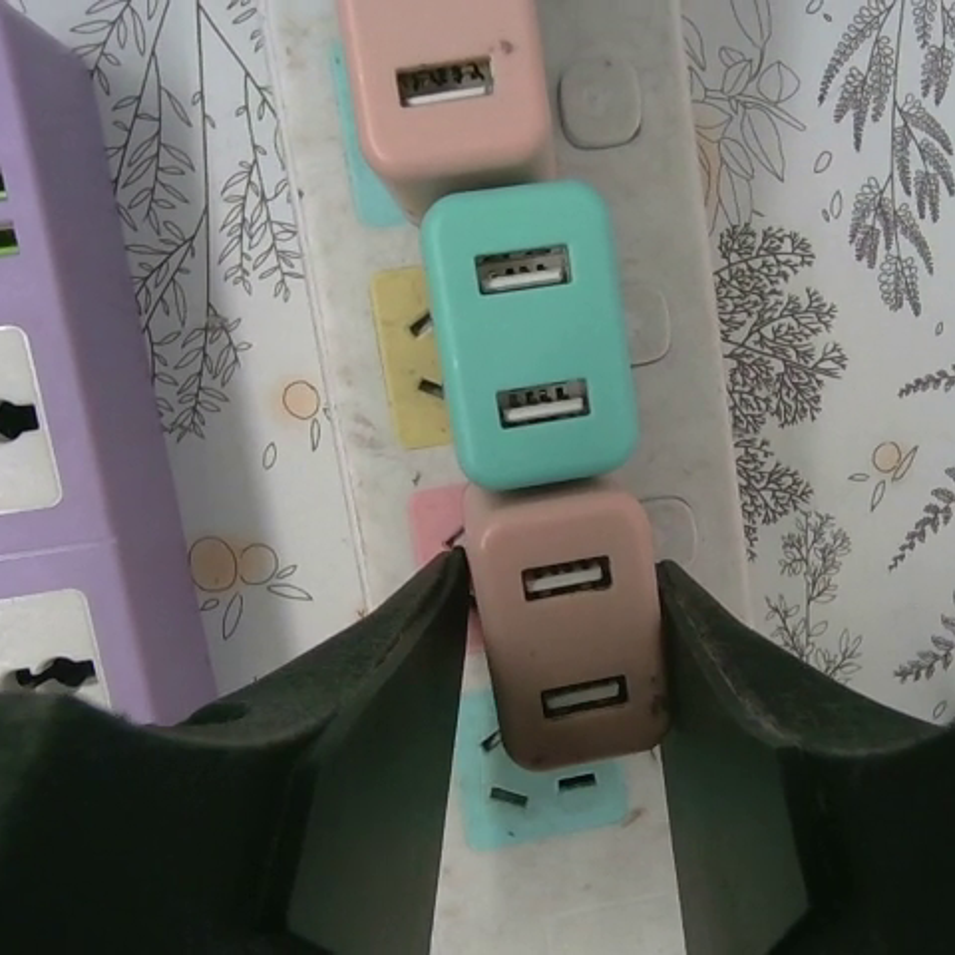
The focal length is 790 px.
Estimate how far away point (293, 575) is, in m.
0.181
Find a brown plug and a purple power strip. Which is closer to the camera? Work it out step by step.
Brown plug: at (562, 627), depth ≈ 11.1 cm
Purple power strip: at (24, 361), depth ≈ 14.1 cm
Compare the depths: 11.1 < 14.1
Closer to the camera: brown plug
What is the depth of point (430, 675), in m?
0.107
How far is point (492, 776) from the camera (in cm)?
15.9
